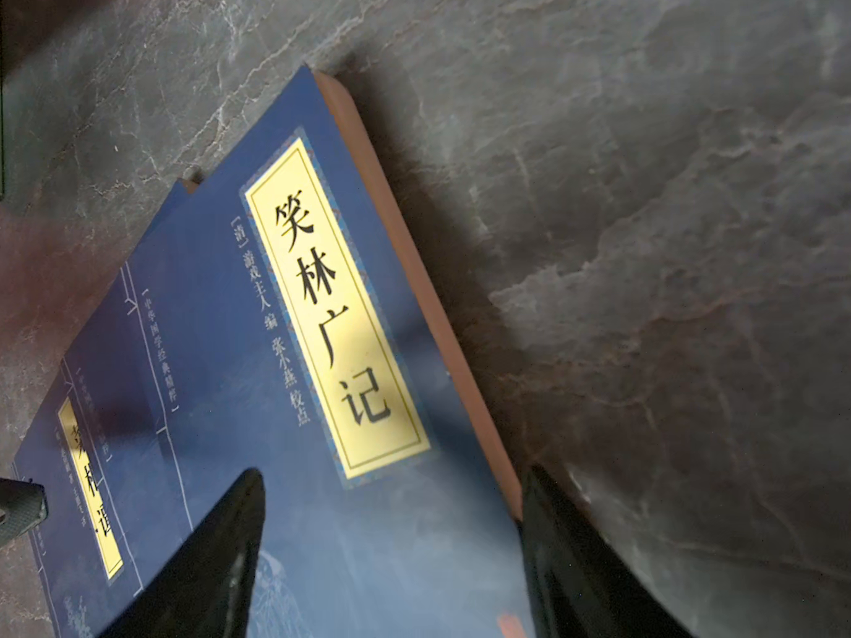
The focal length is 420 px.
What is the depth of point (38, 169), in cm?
28.5
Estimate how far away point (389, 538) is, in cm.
11.1
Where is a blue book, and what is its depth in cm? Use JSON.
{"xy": [267, 349], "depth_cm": 13.6}
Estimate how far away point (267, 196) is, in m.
0.14
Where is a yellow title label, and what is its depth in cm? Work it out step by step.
Position in the image: (375, 424)
Edge pixels: (273, 164), (389, 464)
Apparent size = sqrt((389 - 273)^2 + (464 - 164)^2) = 322 px
Real size ≈ 9.0 cm
Distance = focal length * real size / apparent size = 420 * 9.0 / 322 = 11.7 cm
